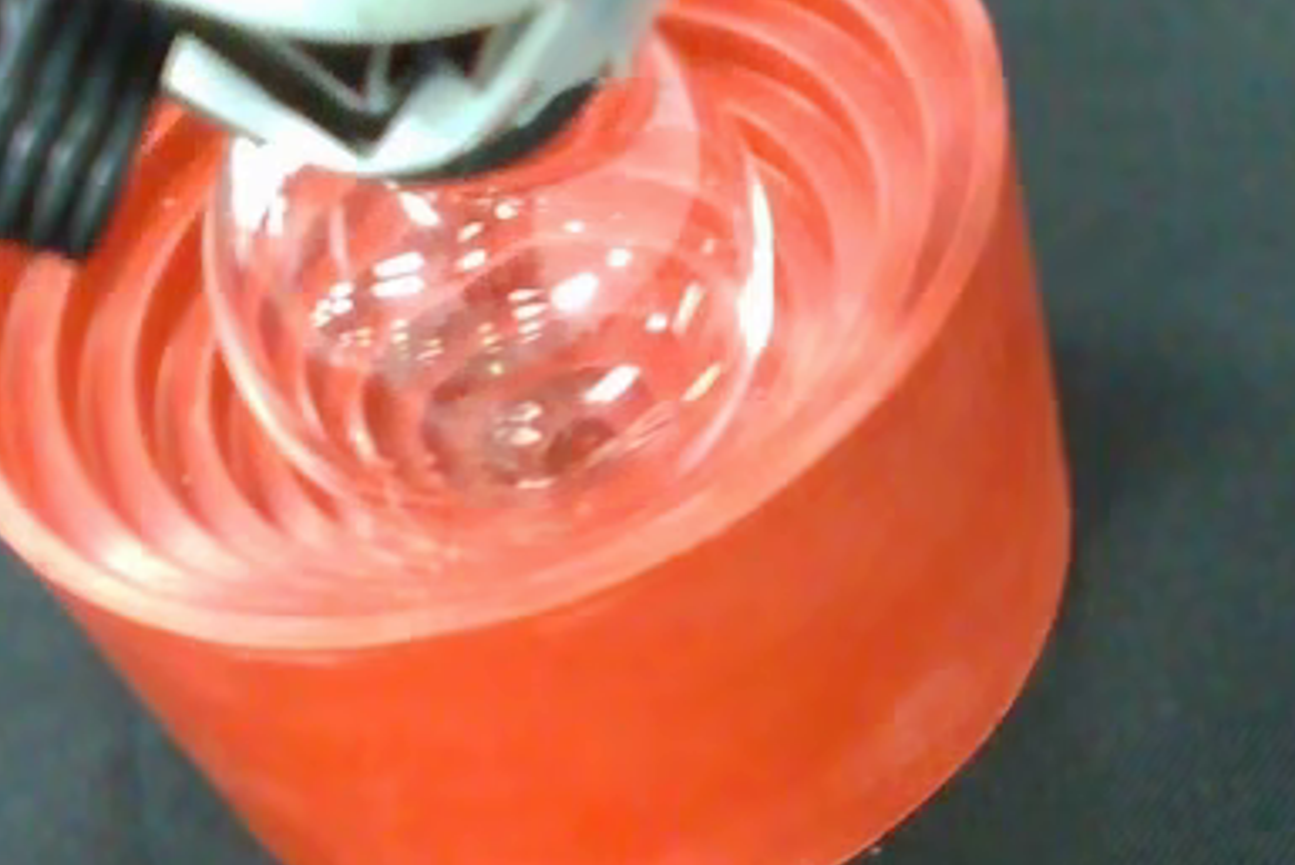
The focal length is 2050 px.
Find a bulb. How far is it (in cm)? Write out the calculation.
Pixel: (502, 358)
Endpoints: (235, 380), (772, 254)
Apparent span = sqrt((772 - 235)^2 + (380 - 254)^2) = 552 px
Actual span ≈ 4.8 cm
Distance from the camera = focal length * actual span / apparent span = 2050 * 4.8 / 552 = 17.8 cm
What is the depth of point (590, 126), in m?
0.171
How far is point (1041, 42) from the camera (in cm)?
24.5
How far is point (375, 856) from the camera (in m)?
0.179
